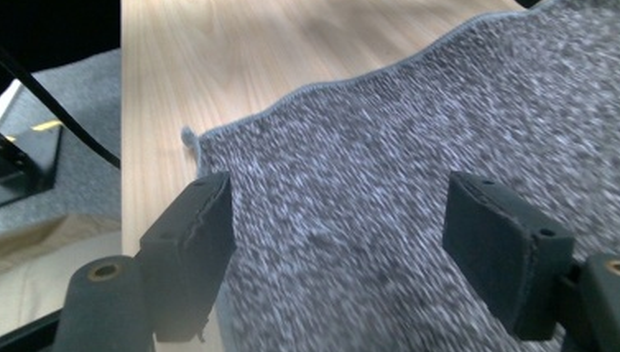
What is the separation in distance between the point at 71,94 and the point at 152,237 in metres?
1.710

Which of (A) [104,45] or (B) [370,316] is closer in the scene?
(B) [370,316]

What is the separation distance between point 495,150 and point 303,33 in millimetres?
155

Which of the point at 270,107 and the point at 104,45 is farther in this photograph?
the point at 104,45

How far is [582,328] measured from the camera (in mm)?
62

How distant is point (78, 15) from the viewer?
1.191 metres

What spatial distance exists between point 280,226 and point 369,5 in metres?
0.186

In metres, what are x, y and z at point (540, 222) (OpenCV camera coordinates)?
(0.046, 0.009, 0.072)

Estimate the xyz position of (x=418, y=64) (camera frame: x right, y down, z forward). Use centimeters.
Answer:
(6.5, -6.6, 21.3)

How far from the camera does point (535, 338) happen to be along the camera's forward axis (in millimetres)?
72

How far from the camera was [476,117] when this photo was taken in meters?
0.181

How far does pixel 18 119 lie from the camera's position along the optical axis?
1402 mm

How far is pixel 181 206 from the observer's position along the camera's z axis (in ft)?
0.272

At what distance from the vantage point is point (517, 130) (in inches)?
6.75

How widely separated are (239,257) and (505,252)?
0.112 metres

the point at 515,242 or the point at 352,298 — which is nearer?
the point at 515,242

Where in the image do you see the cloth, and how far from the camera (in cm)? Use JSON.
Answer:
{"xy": [421, 115], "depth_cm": 18.8}

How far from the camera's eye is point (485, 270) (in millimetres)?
83
